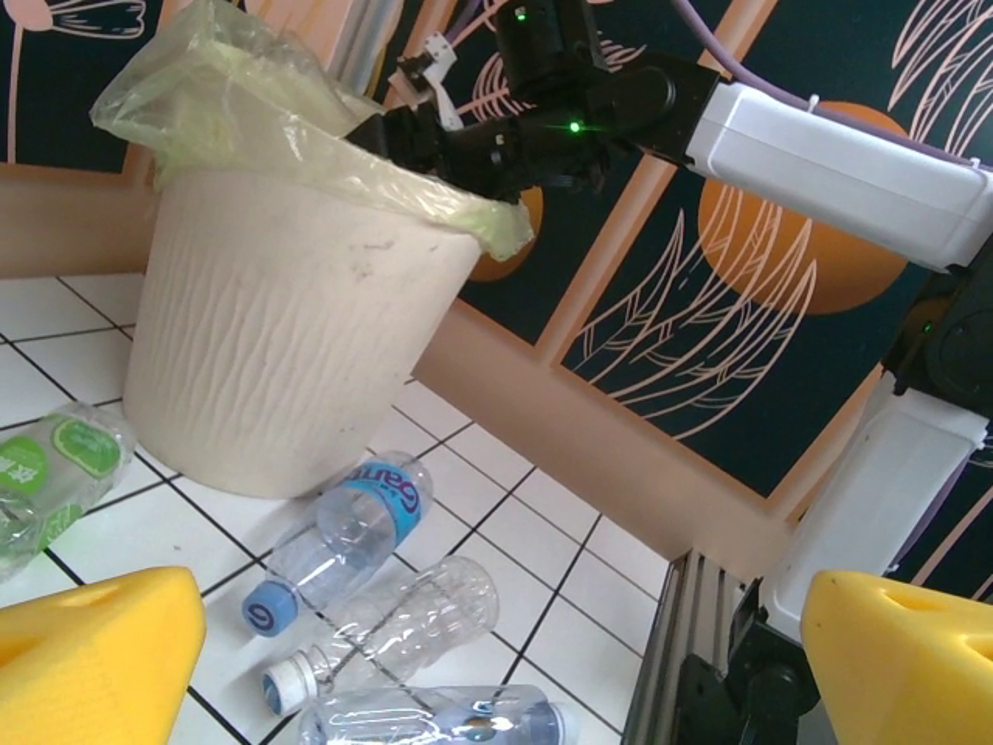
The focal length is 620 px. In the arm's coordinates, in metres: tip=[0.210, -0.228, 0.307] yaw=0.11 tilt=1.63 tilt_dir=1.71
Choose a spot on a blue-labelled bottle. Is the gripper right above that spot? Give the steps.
Blue-labelled bottle: pixel (349, 536)
Spot straight below the gripper: below the image
Offset right in the image: about -0.002 m
Offset up in the image: about 0.296 m
Image right, in the arm's axes = (cos(yaw), sin(yaw)) = (cos(0.11), sin(0.11)) = (0.994, 0.110)
Image up, in the arm's axes = (-sin(yaw), cos(yaw)) = (-0.110, 0.994)
Move = offset right * image right + offset up * image up = -0.002 * (0.994, 0.110) + 0.296 * (-0.110, 0.994) = (-0.035, 0.294) m
Target = tip + move = (0.210, -0.228) + (-0.035, 0.294) = (0.175, 0.066) m
Length of the move = sqrt((-0.035)^2 + 0.294^2) = 0.296 m
Lined up (within 0.02 m)? 0.296 >= 0.02, so no
